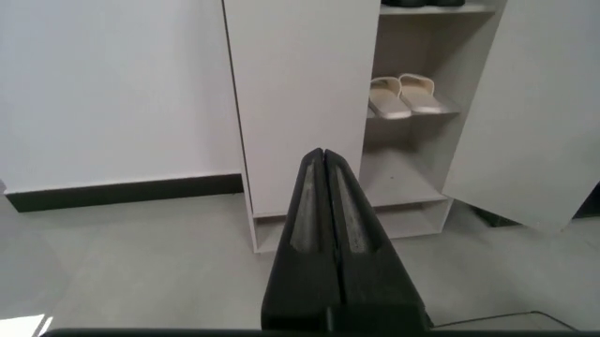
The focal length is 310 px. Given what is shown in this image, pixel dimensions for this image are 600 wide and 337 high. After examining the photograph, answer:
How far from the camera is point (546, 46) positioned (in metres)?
0.510

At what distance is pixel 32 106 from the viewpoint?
72.5 centimetres

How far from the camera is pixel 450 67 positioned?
2.280ft

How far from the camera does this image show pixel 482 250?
786mm

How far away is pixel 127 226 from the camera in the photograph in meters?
0.841

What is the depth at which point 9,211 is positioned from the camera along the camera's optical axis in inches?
34.30

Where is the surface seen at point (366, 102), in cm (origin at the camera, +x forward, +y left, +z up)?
(56.9, -12.4, 12.9)

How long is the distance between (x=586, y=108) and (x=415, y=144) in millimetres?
394

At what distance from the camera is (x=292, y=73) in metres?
0.522

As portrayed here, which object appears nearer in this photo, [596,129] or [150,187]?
[596,129]

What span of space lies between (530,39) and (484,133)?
0.601 ft

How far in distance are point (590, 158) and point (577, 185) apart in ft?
0.188

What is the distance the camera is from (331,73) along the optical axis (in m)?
0.531

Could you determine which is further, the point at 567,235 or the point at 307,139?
the point at 567,235

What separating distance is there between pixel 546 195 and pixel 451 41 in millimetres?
383

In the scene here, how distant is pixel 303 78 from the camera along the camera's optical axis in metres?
0.529

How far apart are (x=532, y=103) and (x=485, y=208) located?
249 mm

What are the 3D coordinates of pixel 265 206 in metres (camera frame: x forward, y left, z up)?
(0.685, 0.075, -0.078)

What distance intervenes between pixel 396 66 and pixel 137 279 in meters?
0.840

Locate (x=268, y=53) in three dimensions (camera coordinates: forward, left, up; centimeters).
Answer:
(49.8, 5.0, 19.2)

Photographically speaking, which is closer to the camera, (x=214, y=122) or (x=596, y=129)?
(x=596, y=129)
